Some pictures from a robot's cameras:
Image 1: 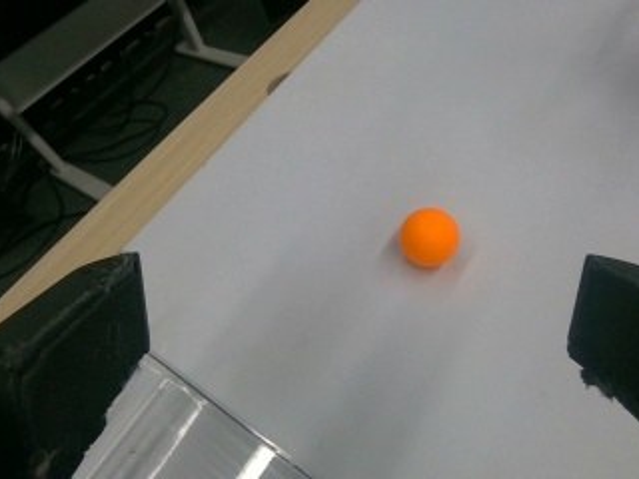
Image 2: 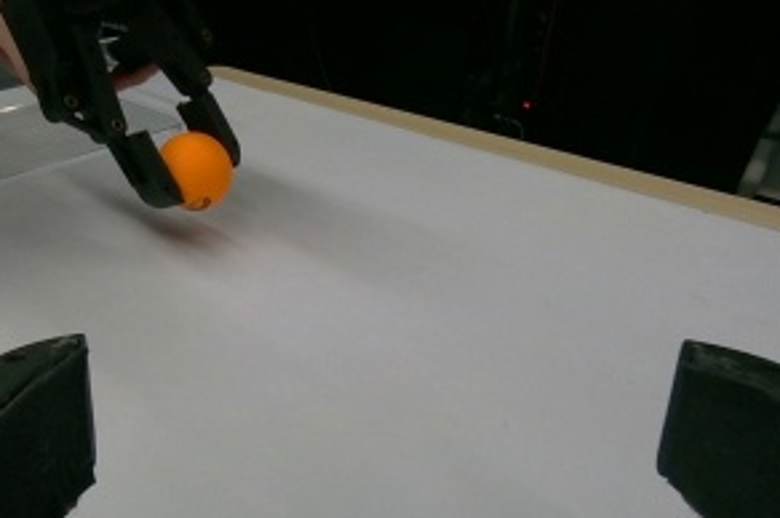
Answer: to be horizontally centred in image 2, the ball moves right.
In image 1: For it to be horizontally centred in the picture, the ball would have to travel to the left.
